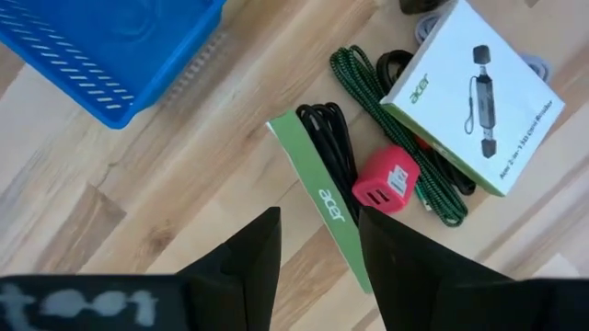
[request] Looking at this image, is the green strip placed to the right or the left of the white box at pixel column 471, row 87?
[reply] left
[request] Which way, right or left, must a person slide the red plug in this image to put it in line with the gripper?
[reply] left
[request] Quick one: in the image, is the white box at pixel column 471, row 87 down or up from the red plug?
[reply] up
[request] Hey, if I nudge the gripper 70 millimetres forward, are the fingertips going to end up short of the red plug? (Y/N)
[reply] Y
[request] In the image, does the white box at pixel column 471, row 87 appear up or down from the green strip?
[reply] up
